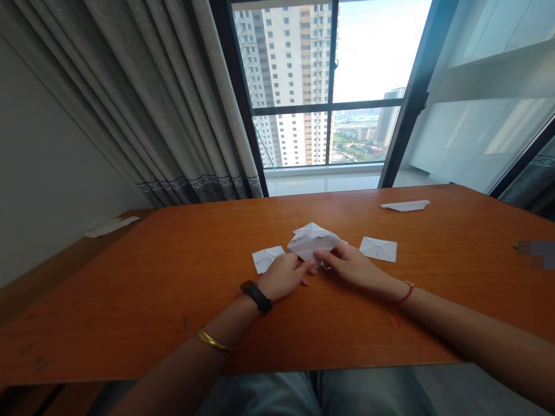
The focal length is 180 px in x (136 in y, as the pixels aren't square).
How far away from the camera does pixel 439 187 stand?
63.7 centimetres

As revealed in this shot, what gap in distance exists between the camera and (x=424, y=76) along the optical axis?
2.570ft

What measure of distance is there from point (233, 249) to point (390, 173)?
128.1 centimetres

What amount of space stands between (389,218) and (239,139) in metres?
0.78

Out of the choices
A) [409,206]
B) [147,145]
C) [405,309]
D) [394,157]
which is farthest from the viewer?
[394,157]

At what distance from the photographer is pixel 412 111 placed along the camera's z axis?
2.997ft

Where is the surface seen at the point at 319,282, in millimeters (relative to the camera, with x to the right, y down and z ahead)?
(83, 190, 343)

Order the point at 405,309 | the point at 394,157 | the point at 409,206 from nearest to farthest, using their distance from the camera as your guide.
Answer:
the point at 405,309
the point at 409,206
the point at 394,157

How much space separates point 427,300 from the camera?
0.23 metres

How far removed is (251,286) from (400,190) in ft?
2.25

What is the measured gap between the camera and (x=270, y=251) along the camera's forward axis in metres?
0.43

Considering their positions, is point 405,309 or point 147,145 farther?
point 147,145

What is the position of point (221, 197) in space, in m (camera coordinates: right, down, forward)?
(-0.380, -0.095, 1.250)

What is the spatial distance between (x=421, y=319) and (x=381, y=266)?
135 millimetres

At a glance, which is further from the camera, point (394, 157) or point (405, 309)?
point (394, 157)

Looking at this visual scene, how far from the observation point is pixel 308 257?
1.106 feet

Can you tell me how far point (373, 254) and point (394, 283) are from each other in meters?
0.13

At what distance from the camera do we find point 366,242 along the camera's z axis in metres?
0.41

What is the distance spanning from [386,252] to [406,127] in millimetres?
1098

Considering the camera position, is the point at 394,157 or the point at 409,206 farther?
the point at 394,157

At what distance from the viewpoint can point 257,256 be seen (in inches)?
16.93

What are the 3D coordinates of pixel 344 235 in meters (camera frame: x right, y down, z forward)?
(0.174, 0.094, 0.454)

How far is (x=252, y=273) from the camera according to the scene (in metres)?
0.39
